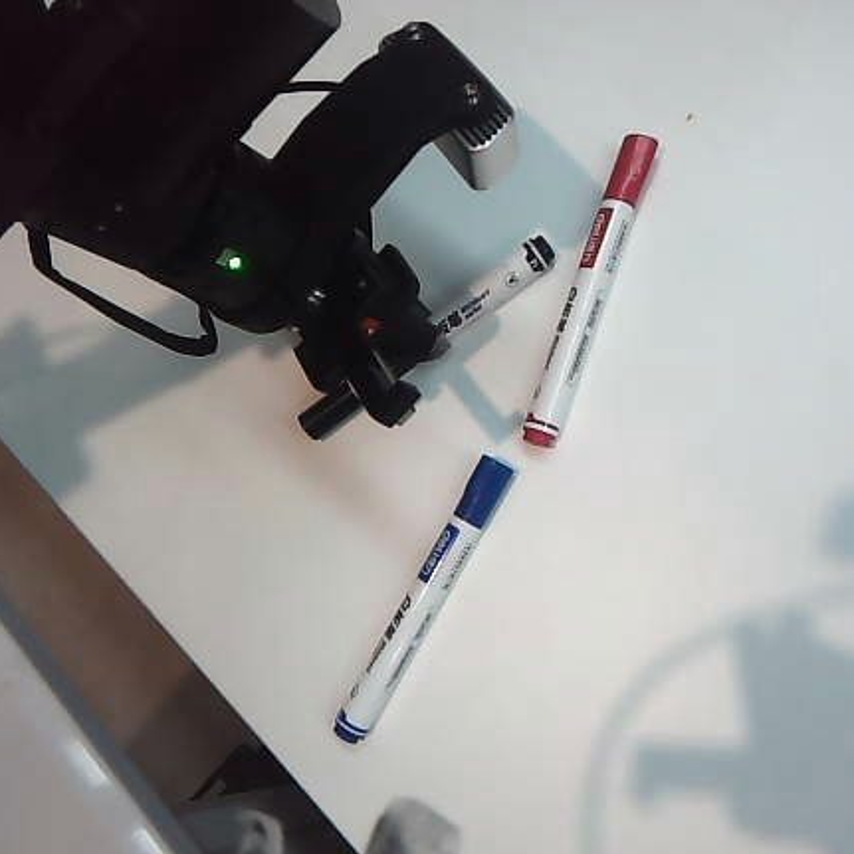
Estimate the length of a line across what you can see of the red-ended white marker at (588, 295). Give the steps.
Actual size ≈ 14.4 cm
Opposite edges: (538, 444), (642, 136)
Size in the image = √((642 − 538)² + (444 − 136)²) = 325 px
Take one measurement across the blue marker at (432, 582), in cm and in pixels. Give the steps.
Actual size ≈ 14.5 cm
Opposite edges: (344, 740), (502, 460)
Size in the image = √((502 − 344)² + (740 − 460)²) = 322 px
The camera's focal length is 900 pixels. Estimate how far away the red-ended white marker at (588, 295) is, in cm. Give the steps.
Distance from the camera = focal length × actual size ÷ size in the image = 900 × 14.4 ÷ 325 = 39.9 cm
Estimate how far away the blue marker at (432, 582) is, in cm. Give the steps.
Distance from the camera = focal length × actual size ÷ size in the image = 900 × 14.5 ÷ 322 = 40.5 cm
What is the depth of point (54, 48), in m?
0.223
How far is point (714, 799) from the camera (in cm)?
36.5
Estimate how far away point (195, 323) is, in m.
0.478
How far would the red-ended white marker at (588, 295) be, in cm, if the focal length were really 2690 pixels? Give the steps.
Distance from the camera = focal length × actual size ÷ size in the image = 2690 × 14.4 ÷ 325 = 119.2 cm
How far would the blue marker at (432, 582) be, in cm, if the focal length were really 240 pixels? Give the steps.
Distance from the camera = focal length × actual size ÷ size in the image = 240 × 14.5 ÷ 322 = 10.8 cm
